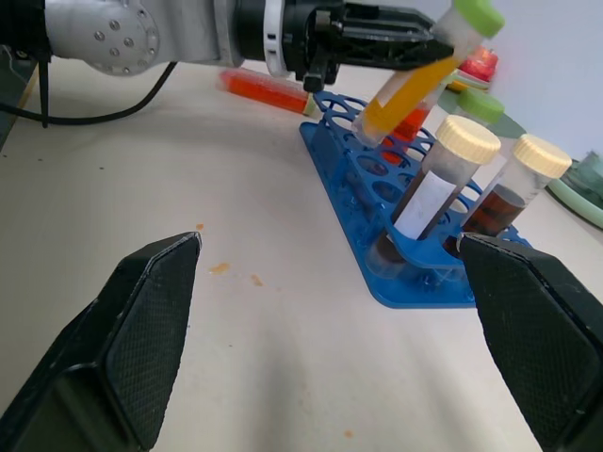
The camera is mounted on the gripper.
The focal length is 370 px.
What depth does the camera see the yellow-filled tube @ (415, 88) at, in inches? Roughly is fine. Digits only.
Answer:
10
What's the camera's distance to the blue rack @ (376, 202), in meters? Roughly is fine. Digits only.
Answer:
0.26
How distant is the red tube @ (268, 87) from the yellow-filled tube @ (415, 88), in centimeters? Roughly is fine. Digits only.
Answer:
22
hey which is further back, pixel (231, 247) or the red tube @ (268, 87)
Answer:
red tube @ (268, 87)
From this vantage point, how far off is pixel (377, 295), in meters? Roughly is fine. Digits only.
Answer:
0.25
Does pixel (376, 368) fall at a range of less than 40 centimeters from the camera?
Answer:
yes
